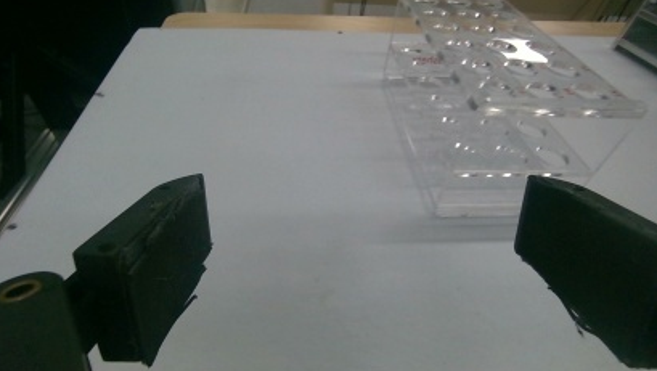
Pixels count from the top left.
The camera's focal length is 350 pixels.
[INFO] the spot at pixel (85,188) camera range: 193 millimetres.
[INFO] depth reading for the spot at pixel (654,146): 260 millimetres.
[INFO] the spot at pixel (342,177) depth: 214 millimetres.
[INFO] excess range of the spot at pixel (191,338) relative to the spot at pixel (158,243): 73 millimetres.
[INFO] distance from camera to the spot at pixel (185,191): 81 millimetres.
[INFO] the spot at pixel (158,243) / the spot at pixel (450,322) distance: 132 millimetres.
